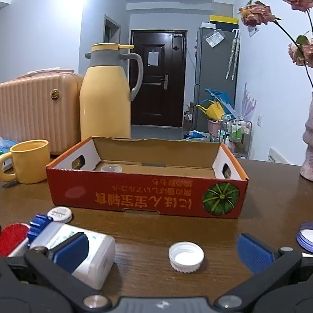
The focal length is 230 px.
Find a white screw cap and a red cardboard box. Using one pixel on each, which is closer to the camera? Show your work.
White screw cap: pixel (186, 257), depth ≈ 25.9 cm
Red cardboard box: pixel (150, 198), depth ≈ 35.5 cm
Comparison: 25.9 < 35.5
Closer to the camera: white screw cap
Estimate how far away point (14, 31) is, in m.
2.256
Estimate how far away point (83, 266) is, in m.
0.205
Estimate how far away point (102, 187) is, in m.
0.350
